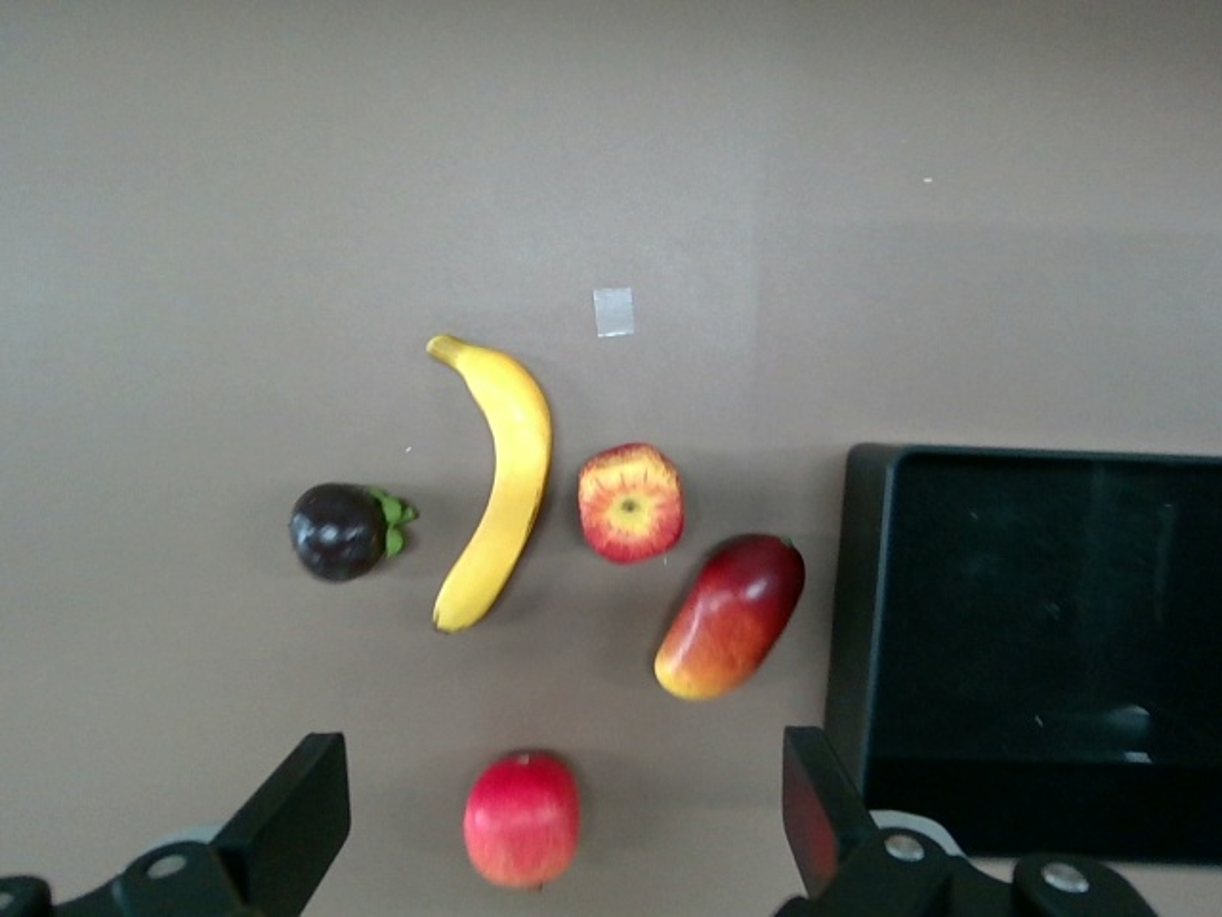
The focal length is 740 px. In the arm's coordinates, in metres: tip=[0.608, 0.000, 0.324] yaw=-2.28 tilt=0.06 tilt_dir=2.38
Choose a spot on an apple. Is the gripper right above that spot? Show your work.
Apple: at (524, 803)
Where the gripper would land: (600, 507)
Gap right in the image ≈ -0.052 m
Gap up in the image ≈ -0.190 m
Image right, in the arm's axes = (cos(yaw), sin(yaw)) = (cos(-2.28), sin(-2.28)) = (-0.651, -0.759)
Image up, in the arm's axes = (-sin(yaw), cos(yaw)) = (0.759, -0.651)
Move = gap right × image right + gap up × image up = -0.052 × (-0.651, -0.759) + (-0.190) × (0.759, -0.651) = (-0.110, 0.163) m
Target = tip + move = (0.608, 0.000) + (-0.110, 0.163) = (0.498, 0.163) m
Distance to move = √((-0.110)² + 0.163²) = 0.197 m
Lined up (within 0.02 m)? 0.197 ≥ 0.02, so no
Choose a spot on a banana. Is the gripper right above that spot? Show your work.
Banana: at (506, 392)
Where the gripper would land: (600, 507)
Gap right in the image ≈ -0.057 m
Gap up in the image ≈ 0.066 m
Image right, in the arm's axes = (cos(yaw), sin(yaw)) = (cos(-2.28), sin(-2.28)) = (-0.651, -0.759)
Image up, in the arm's axes = (-sin(yaw), cos(yaw)) = (0.759, -0.651)
Move = gap right × image right + gap up × image up = -0.057 × (-0.651, -0.759) + 0.066 × (0.759, -0.651) = (0.087, 0.000) m
Target = tip + move = (0.608, 0.000) + (0.087, 0.000) = (0.695, 0.000) m
Distance to move = √(0.087² + 0.000²) = 0.087 m
Lined up (within 0.02 m)? 0.087 ≥ 0.02, so no
